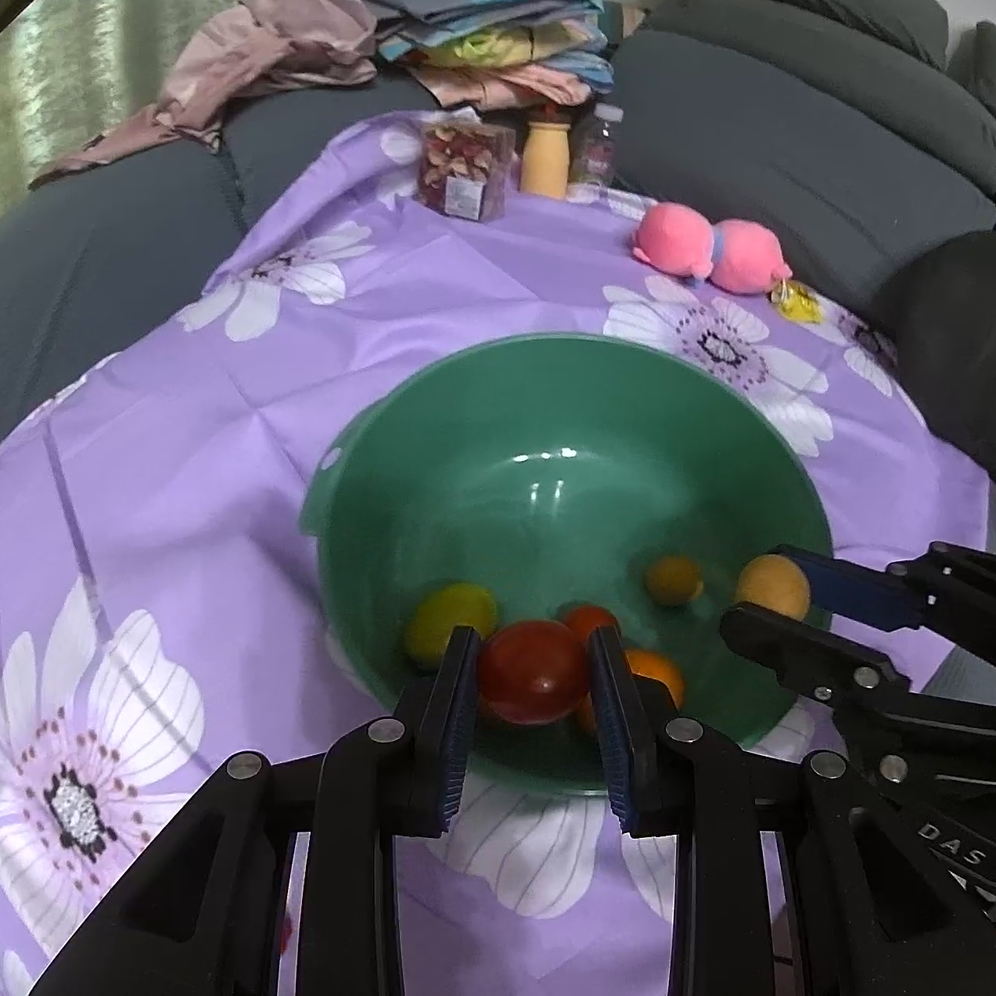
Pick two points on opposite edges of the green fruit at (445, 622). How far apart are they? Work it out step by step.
True size ≈ 4.3 cm
Endpoints: (404, 646), (492, 597)
Apparent size = sqrt((492 - 404)^2 + (646 - 597)^2) = 101 px
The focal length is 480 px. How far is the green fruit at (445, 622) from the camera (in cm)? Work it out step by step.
Depth = focal length * true size / apparent size = 480 * 4.3 / 101 = 20.4 cm
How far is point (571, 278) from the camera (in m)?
0.427
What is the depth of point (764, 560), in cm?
14.0
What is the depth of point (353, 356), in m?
0.301
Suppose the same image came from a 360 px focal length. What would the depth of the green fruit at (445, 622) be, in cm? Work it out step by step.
Depth = focal length * true size / apparent size = 360 * 4.3 / 101 = 15.3 cm
